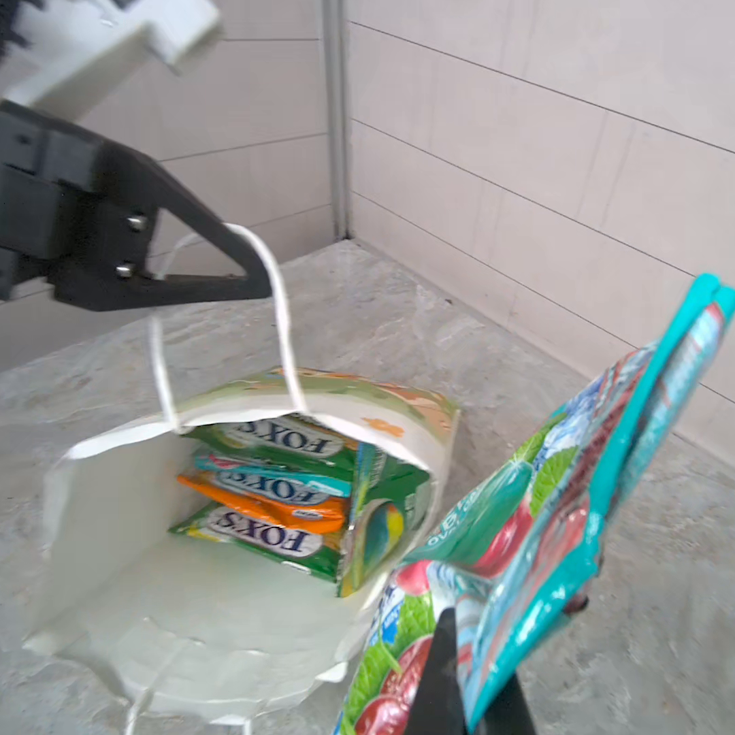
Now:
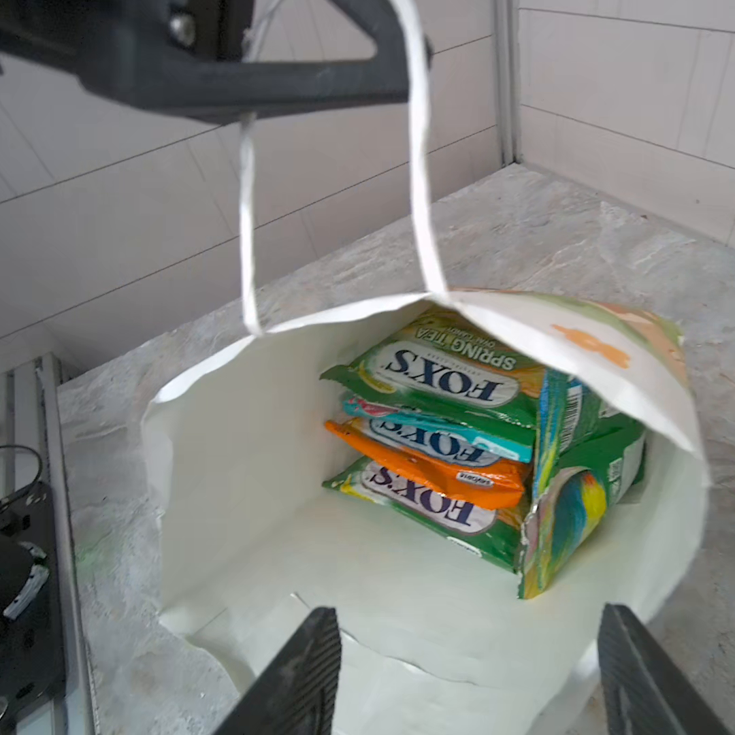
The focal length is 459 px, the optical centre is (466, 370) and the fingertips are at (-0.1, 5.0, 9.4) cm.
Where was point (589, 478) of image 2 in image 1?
[391, 507]
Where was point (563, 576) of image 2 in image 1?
[371, 578]
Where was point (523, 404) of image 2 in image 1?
[345, 455]
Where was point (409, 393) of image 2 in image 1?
[257, 448]
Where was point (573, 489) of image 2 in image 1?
[379, 515]
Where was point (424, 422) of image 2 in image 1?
[268, 471]
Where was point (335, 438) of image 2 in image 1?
[187, 489]
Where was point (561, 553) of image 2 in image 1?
[370, 562]
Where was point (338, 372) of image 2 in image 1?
[196, 432]
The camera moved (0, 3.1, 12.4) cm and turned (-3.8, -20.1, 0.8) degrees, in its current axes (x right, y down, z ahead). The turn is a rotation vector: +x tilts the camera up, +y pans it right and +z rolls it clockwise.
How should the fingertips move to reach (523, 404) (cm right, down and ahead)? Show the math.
In image 1: (345, 455)
Lens distortion: small, but non-square pixels can throw off triangulation
Estimated depth ≈ 27.2 cm
Right of the camera = (x - centre x) · depth / focal length = (523 - 466) · 27.2 / 459 = 3.4 cm
Down from the camera = (y - centre y) · depth / focal length = (404 - 370) · 27.2 / 459 = 2.0 cm
From the fingertips = (right, down, depth) - fingertips = (3.4, 2.0, 27.2) - (-0.1, 5.0, 9.4) = (3.5, -3.0, 17.8) cm
If I closed now, would that point be between the fingertips? no
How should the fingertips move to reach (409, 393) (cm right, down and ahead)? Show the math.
In image 1: (257, 448)
Lens distortion: small, but non-square pixels can throw off triangulation
Estimated depth ≈ 29.0 cm
Right of the camera = (x - centre x) · depth / focal length = (409 - 466) · 29.0 / 459 = -3.6 cm
Down from the camera = (y - centre y) · depth / focal length = (393 - 370) · 29.0 / 459 = 1.5 cm
From the fingertips = (right, down, depth) - fingertips = (-3.6, 1.5, 29.0) - (-0.1, 5.0, 9.4) = (-3.5, -3.5, 19.6) cm
If I closed now, would that point be between the fingertips? no
